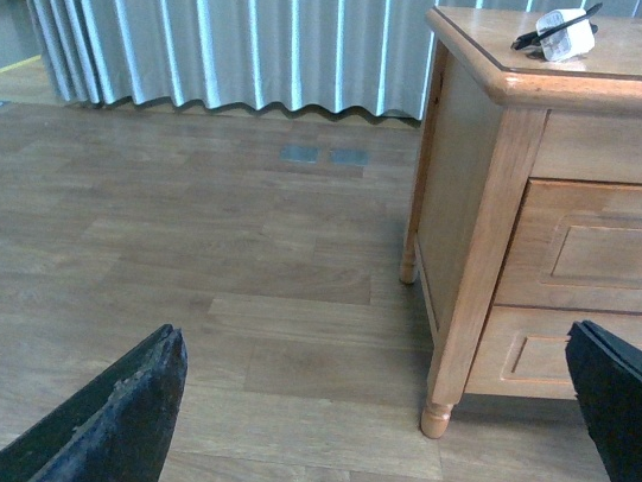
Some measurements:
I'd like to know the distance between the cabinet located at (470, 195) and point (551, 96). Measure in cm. Looks like 13.3 cm.
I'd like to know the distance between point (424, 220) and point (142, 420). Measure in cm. Looks like 80.3 cm.
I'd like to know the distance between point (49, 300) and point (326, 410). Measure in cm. Looks like 59.5 cm.
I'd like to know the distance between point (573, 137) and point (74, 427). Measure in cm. Looks like 43.7 cm.
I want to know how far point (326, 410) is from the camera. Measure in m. Roughly 0.713 m from the viewpoint.
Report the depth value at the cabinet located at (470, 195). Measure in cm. Roughly 48.4 cm.
